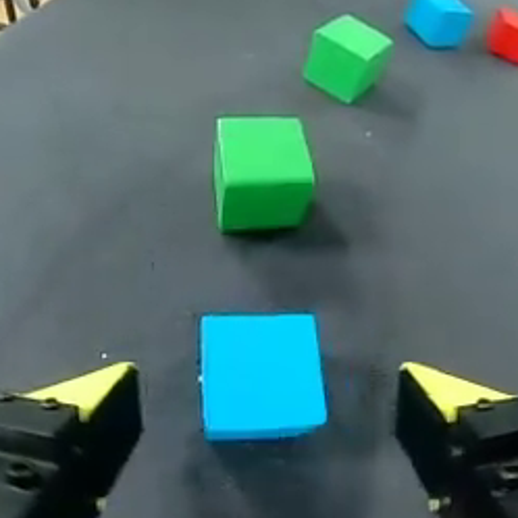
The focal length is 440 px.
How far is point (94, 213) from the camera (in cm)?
15.5
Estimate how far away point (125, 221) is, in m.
0.16
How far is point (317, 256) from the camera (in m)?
0.16
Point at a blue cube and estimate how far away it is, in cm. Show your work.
Position in the image: (261, 373)
Edges: (201, 378), (322, 373)
Size in pixels = √((322 - 201)² + (378 - 373)²) = 121 px
Real size ≈ 3.0 cm
Depth = focal length × real size / size in pixels = 440 × 3.0 / 121 = 10.9 cm
